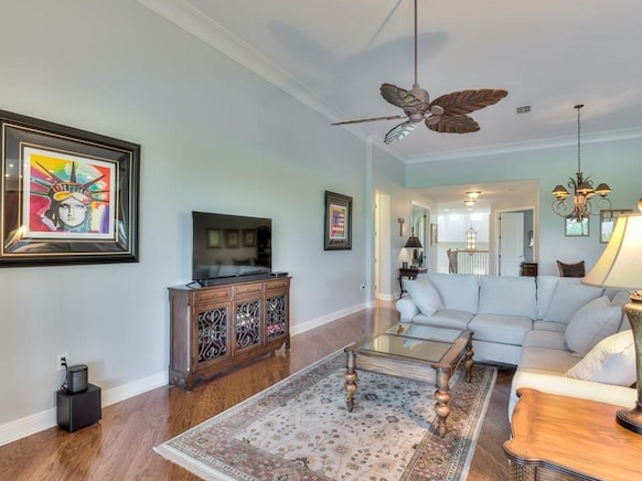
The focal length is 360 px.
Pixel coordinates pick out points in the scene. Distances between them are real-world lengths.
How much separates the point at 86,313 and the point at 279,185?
2.58 metres

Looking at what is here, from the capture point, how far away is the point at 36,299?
7.87ft

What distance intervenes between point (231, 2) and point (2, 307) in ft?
9.46

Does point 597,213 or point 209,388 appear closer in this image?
point 209,388

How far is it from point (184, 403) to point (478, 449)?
7.05ft

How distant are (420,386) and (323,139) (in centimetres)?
376

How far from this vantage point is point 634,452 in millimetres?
1131

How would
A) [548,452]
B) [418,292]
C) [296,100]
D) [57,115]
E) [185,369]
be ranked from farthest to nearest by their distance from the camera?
[296,100] > [418,292] > [185,369] > [57,115] > [548,452]

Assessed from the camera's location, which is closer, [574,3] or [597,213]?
[574,3]

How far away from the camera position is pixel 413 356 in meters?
2.55

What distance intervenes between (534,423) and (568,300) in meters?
2.92

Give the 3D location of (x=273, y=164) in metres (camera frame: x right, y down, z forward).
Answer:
(-0.59, -0.93, 4.46)

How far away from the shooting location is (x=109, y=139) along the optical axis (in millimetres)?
2758

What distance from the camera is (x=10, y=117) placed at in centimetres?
225

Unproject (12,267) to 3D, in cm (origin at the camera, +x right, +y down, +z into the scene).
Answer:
(-194, 17, 228)

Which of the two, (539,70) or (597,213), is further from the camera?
(597,213)

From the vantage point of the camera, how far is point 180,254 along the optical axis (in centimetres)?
334

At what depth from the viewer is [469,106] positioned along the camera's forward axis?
2.77m

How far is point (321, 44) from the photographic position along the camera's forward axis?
12.2 ft

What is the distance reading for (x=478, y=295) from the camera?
424cm

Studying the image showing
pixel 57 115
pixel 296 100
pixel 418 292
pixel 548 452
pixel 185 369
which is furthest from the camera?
pixel 296 100

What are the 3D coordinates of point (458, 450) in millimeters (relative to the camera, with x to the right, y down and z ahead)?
(838, 1282, 2144)

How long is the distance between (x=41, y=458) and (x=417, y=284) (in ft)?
11.4
